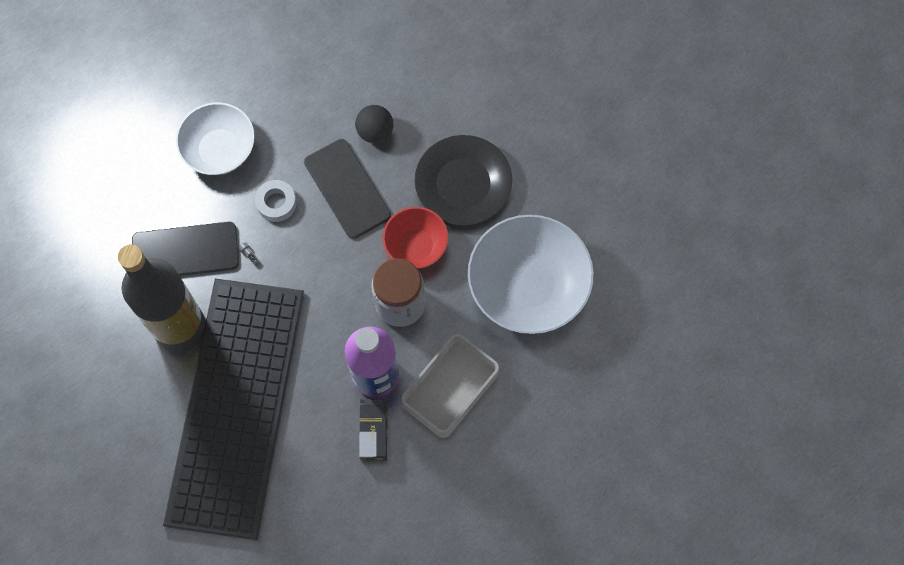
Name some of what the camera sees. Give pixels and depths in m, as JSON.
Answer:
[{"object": "bowl", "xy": [215, 138], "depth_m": 2.005}]

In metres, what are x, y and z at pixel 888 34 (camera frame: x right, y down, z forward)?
(0.669, -0.380, 2.055)

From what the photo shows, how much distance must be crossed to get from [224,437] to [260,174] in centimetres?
40.2

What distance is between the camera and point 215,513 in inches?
71.57

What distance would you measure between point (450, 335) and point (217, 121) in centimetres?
48.1

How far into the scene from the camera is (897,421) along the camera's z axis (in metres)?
1.864

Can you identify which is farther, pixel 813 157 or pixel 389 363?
pixel 813 157

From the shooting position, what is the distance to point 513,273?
1.934 m

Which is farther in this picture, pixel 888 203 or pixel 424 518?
pixel 888 203

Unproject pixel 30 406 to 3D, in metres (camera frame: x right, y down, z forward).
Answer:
(-0.592, 0.174, 1.881)

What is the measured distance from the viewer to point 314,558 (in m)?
1.812

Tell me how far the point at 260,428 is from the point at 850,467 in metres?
0.816

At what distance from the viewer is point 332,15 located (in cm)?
207.4

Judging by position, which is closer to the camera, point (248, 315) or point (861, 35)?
point (248, 315)

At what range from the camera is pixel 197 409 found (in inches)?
73.24

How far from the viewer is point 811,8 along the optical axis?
81.53 inches

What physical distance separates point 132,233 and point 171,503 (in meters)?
0.407

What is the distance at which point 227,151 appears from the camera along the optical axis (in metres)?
1.998
